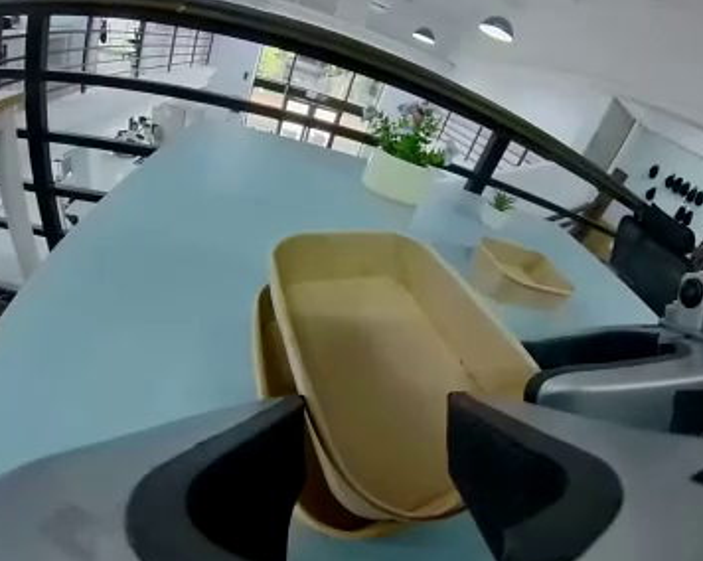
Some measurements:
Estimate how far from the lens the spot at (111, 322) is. 18.5 centimetres.
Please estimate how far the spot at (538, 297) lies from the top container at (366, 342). 32.4 centimetres.
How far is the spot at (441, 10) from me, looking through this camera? 406.7 centimetres.
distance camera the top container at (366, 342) 15.2 centimetres.
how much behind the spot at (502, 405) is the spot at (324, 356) 6.9 centimetres.
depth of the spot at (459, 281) 14.9 centimetres.
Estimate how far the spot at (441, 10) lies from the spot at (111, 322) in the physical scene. 655.1 centimetres.
